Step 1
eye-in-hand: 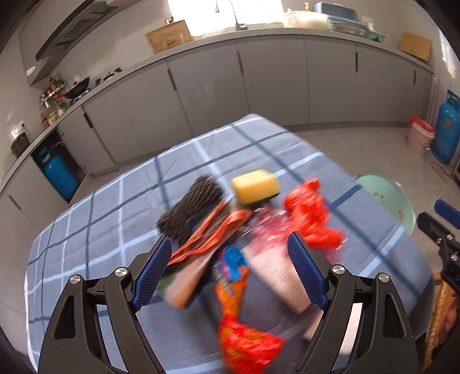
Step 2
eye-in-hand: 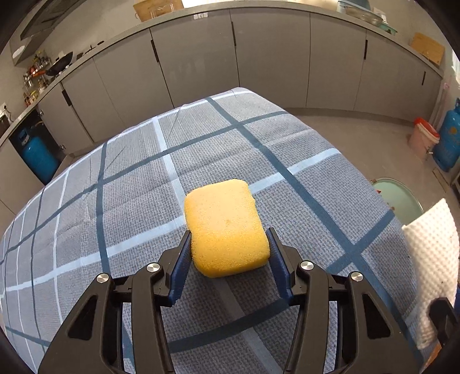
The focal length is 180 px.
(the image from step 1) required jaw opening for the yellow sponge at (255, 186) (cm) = 5.6
